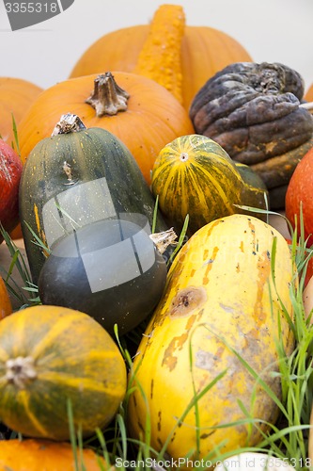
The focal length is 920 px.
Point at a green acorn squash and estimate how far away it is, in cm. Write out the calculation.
Pixel: (78, 186)
Edge pixels: (22, 227), (127, 150)
Size in pixels = sqrt((127 - 22)^2 + (227 - 150)^2) = 130 px
True size: about 14.4 cm
Depth = focal length * true size / size in pixels = 920 * 14.4 / 130 = 101.9 cm
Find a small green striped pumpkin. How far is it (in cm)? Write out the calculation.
Pixel: (200, 183)
Edge pixels: (153, 167), (265, 205)
Size in pixels = sqrt((265 - 153)^2 + (205 - 167)^2) = 118 px
True size: about 13.4 cm
Depth = focal length * true size / size in pixels = 920 * 13.4 / 118 = 104.5 cm
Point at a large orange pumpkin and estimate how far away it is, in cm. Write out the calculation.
Pixel: (164, 52)
Edge pixels: (80, 57), (247, 52)
Size in pixels = sqrt((247 - 80)^2 + (57 - 52)^2) = 167 px
True size: about 29.7 cm
Depth = focal length * true size / size in pixels = 920 * 29.7 / 167 = 163.6 cm
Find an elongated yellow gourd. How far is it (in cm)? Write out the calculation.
Pixel: (216, 342)
Edge pixels: (180, 462), (254, 218)
Size in pixels = sqrt((254 - 180)^2 + (462 - 218)^2) = 255 px
True size: about 23.9 cm
Depth = focal length * true size / size in pixels = 920 * 23.9 / 255 = 86.2 cm
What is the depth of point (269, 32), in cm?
178.1
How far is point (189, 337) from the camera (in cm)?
85.2
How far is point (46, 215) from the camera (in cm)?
98.8
